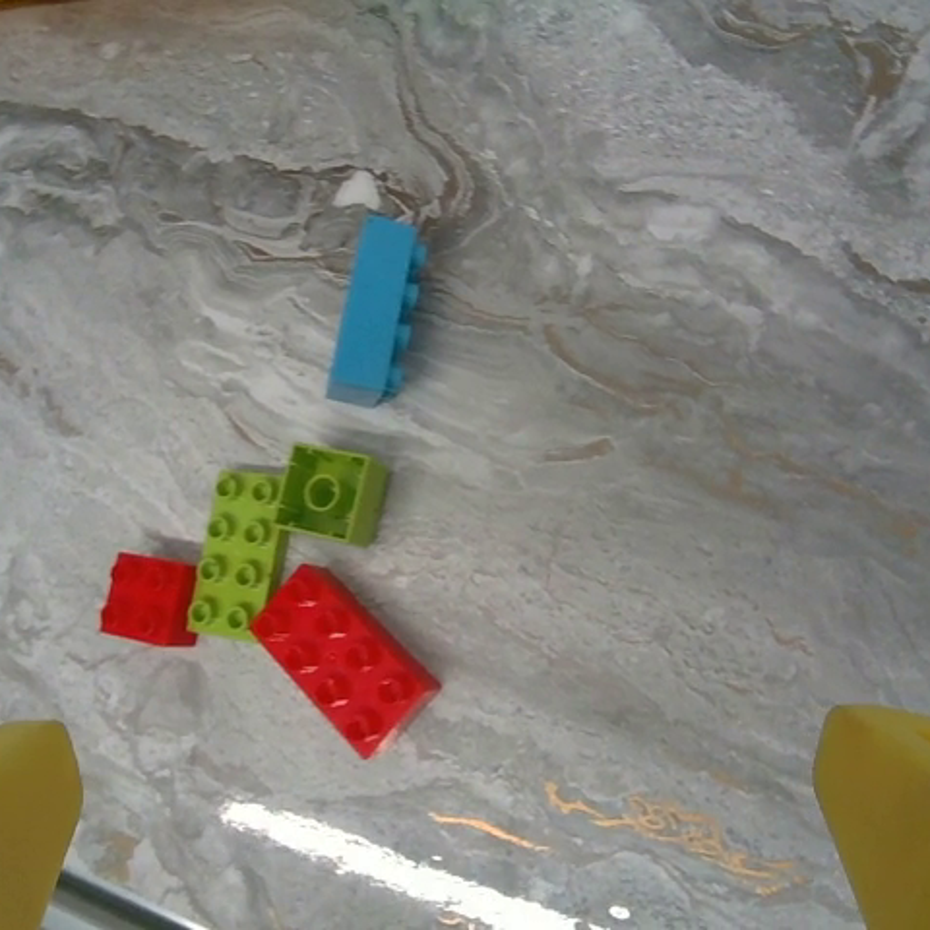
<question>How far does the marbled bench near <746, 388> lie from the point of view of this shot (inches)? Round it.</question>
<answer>About 10 in</answer>
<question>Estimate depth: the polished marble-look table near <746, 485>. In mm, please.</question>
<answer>About 248 mm</answer>
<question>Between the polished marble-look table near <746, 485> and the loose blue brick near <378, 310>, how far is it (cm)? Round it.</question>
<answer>About 14 cm</answer>
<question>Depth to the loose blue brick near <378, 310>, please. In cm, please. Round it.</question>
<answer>About 27 cm</answer>
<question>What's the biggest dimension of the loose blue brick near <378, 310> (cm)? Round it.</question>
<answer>About 7 cm</answer>
